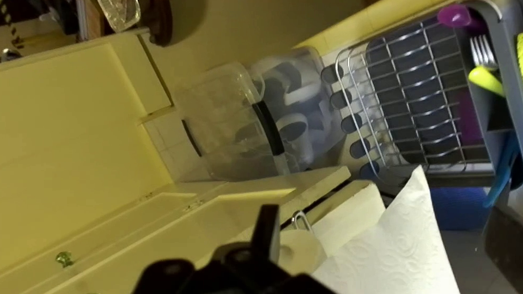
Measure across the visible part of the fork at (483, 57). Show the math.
Actual span ~ 5.0 cm
Endpoints: (475, 37), (488, 70)
Span in the image = sqrt((488 - 475)**2 + (70 - 37)**2) = 35 px
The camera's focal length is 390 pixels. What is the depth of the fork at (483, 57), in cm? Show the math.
Depth = focal length * actual span / span in the image = 390 * 5.0 / 35 = 55.7 cm
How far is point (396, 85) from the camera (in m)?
0.807
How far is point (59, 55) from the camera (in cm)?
113.2
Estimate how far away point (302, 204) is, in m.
0.539
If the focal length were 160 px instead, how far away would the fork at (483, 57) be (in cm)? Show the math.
Depth = focal length * actual span / span in the image = 160 * 5.0 / 35 = 22.9 cm
